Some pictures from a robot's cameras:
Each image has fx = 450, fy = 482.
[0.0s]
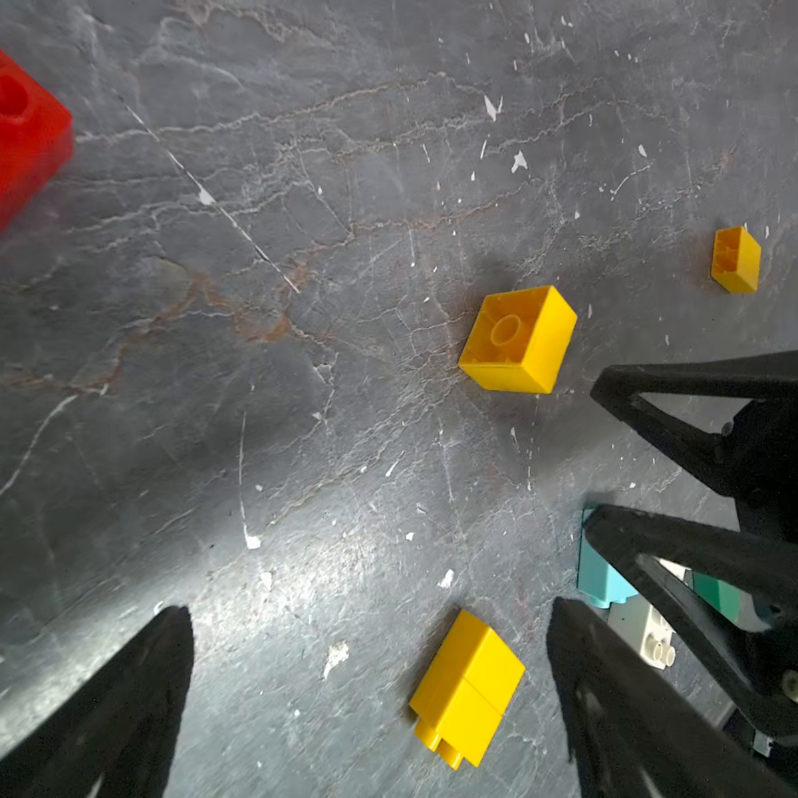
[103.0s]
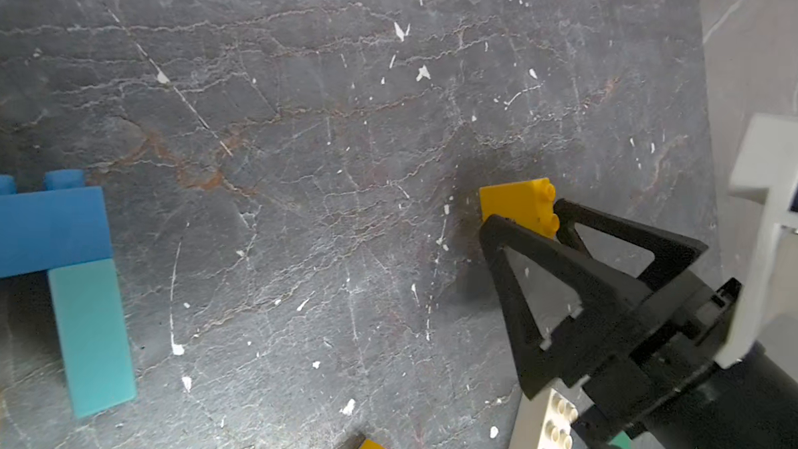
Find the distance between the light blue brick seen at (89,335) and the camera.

4.8 inches

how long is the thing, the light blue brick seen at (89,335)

1.5 inches

